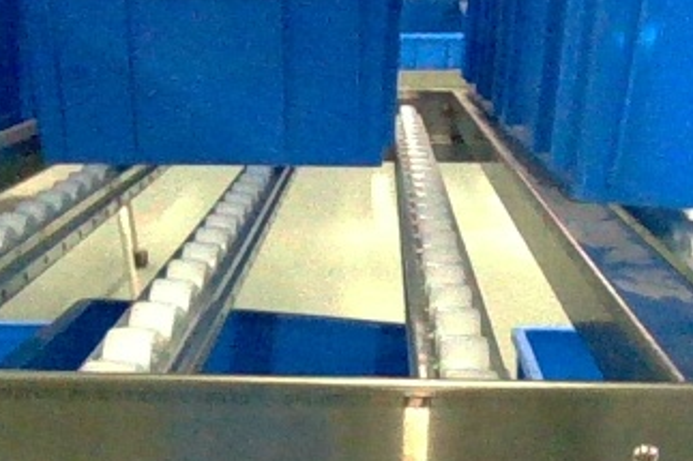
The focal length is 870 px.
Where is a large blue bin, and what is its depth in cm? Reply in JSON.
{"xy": [153, 65], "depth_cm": 75.7}
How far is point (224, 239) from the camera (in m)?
0.67
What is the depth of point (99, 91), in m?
0.77
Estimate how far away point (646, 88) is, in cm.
51.0
